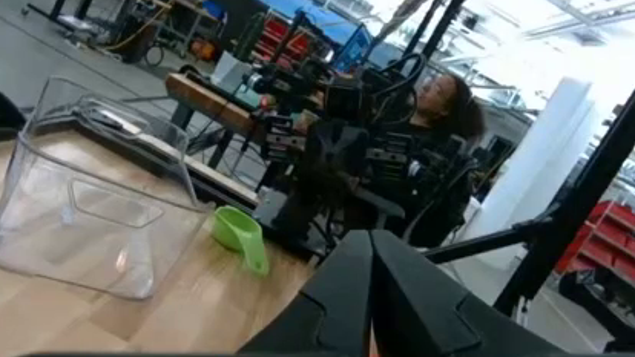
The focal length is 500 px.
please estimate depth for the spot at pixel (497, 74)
about 196.9 in

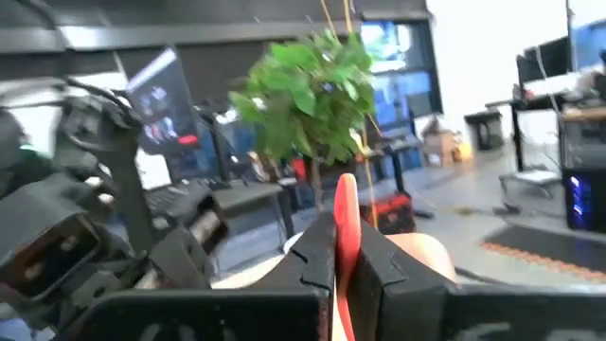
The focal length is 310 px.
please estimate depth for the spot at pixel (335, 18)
about 157.9 in

